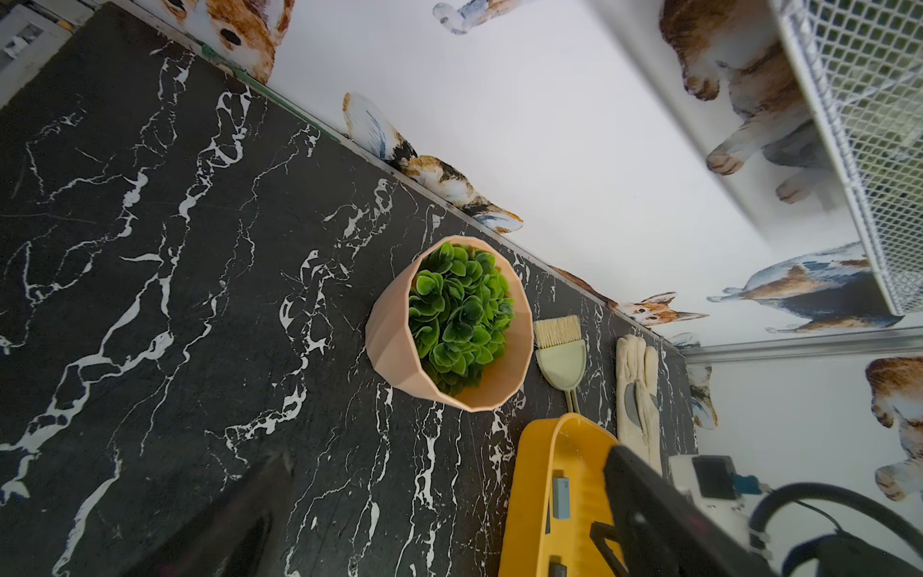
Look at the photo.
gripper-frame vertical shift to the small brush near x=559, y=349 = 22cm down
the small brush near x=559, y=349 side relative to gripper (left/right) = right
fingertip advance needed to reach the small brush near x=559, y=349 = 34cm
